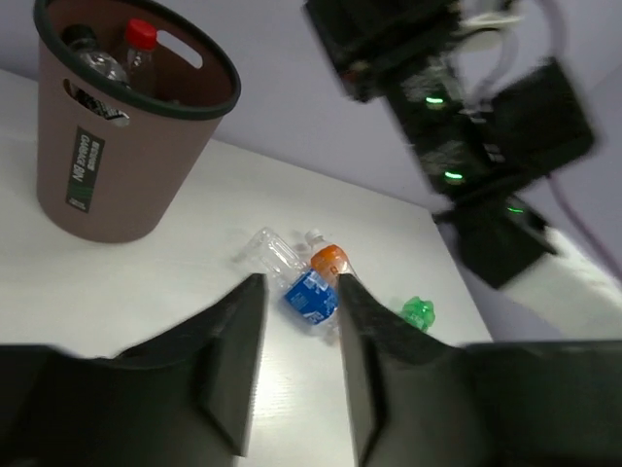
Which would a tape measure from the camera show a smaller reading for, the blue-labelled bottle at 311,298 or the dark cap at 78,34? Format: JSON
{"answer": "the dark cap"}
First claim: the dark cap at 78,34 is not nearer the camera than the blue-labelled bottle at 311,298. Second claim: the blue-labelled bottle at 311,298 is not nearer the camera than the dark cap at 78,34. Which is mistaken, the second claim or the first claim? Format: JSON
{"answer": "the first claim"}
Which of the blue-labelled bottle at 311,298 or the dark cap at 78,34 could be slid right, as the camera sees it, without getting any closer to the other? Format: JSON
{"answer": "the blue-labelled bottle"}
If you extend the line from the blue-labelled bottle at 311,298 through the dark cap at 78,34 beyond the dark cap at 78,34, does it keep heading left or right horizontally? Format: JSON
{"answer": "left"}
